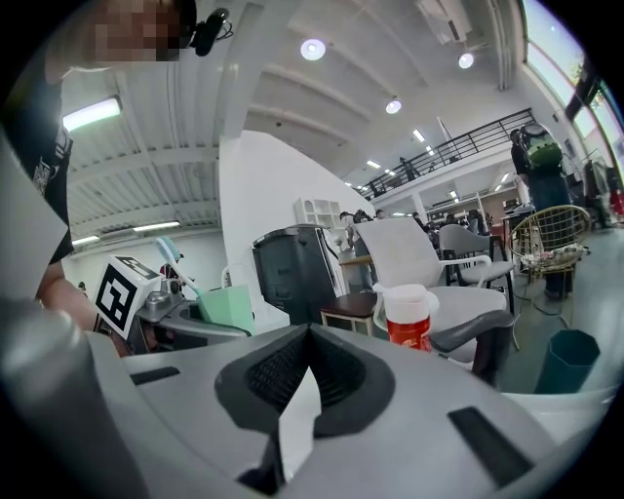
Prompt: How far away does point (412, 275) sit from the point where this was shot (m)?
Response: 0.63 m

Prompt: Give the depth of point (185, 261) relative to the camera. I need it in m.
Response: 3.13 m

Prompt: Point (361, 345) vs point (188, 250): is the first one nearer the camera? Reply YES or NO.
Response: YES

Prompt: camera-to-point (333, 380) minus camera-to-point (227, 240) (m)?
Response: -1.23 m

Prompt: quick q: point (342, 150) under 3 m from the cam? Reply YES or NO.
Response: NO

